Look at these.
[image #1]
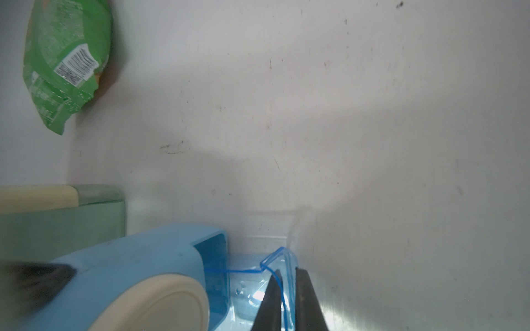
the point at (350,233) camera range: 9.9 centimeters.
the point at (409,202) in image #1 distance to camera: 8.9 centimeters.
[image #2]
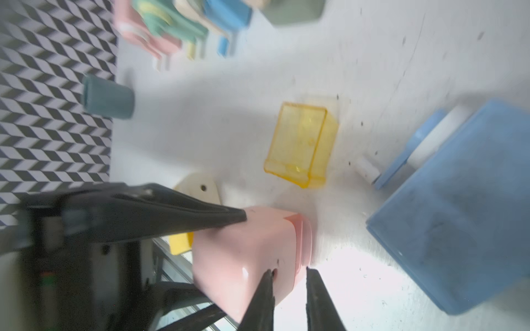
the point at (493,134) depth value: 7.7 centimeters.
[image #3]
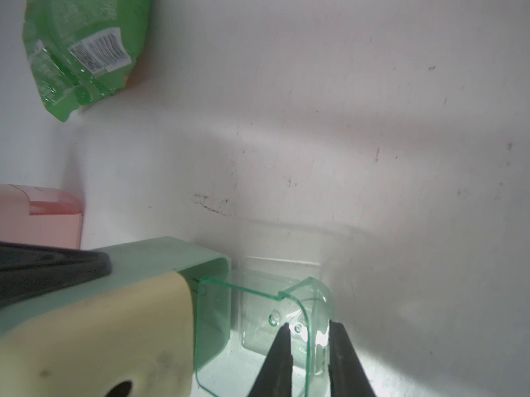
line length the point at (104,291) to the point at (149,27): 18.3 centimeters.
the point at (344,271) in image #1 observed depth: 10.1 centimeters.
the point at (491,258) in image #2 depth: 7.4 centimeters.
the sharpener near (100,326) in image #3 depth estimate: 8.0 centimeters.
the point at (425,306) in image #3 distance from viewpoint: 8.8 centimeters.
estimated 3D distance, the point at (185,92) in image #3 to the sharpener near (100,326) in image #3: 13.6 centimeters.
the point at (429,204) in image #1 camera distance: 8.5 centimeters.
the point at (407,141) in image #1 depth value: 8.9 centimeters.
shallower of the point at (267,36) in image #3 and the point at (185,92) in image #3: The point at (267,36) in image #3.
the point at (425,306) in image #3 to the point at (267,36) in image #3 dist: 15.4 centimeters.
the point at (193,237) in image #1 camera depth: 10.7 centimeters.
